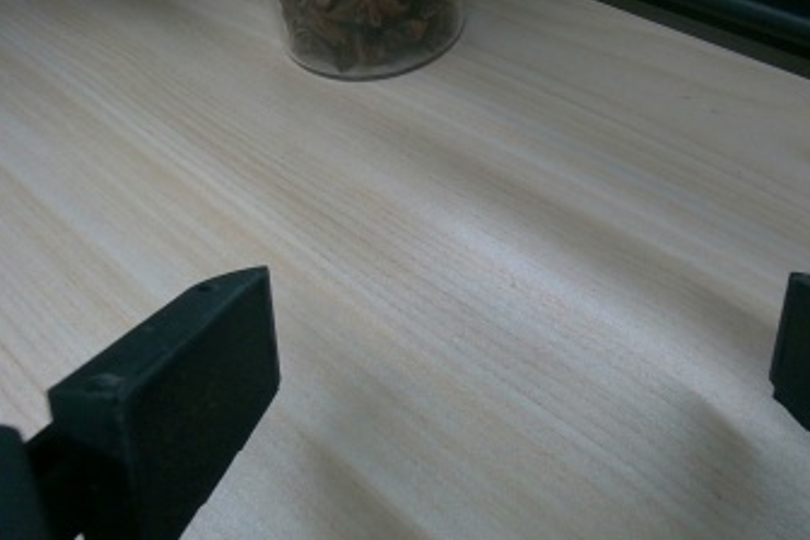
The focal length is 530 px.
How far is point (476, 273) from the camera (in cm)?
12.6
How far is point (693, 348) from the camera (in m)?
0.113
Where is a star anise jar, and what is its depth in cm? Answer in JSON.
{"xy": [372, 13], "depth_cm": 15.4}
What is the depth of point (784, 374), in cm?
8.6
